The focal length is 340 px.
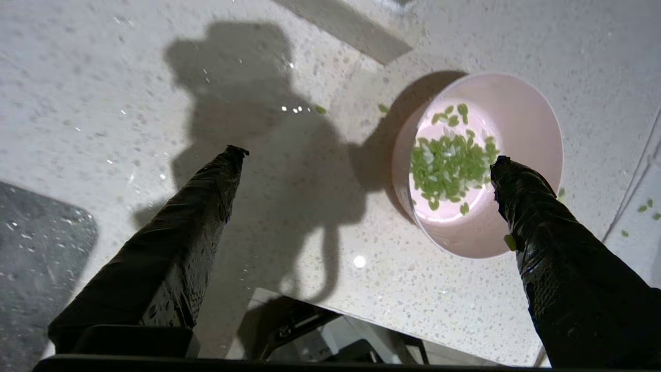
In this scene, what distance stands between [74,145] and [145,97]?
5.0cm

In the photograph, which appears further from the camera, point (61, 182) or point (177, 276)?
point (61, 182)

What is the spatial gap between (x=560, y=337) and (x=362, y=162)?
0.591ft

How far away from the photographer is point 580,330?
89 mm

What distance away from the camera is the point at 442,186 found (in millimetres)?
273

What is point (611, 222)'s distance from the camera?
1.134 feet

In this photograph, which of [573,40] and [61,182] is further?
[573,40]

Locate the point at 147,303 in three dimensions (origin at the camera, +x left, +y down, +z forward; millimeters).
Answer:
(44, 26, 80)

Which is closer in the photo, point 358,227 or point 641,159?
point 358,227

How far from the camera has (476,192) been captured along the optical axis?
28.6 cm

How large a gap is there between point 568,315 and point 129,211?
23.1cm

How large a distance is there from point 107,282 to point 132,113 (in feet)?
0.526

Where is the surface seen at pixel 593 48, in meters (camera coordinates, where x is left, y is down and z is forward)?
(-0.254, -0.140, 0.325)

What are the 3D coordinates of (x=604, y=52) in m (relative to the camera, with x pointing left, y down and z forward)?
(-0.268, -0.138, 0.329)

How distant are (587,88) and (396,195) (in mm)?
233

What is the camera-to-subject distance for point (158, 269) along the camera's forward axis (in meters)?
0.089

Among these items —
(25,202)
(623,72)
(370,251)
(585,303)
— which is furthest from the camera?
(623,72)

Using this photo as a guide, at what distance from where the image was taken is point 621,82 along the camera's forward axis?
337 mm

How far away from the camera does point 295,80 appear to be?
238mm

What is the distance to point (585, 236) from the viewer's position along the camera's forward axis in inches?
4.13

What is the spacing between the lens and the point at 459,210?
28.7cm

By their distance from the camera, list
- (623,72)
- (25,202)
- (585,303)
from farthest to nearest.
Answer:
(623,72) > (25,202) > (585,303)

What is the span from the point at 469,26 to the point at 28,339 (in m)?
0.389
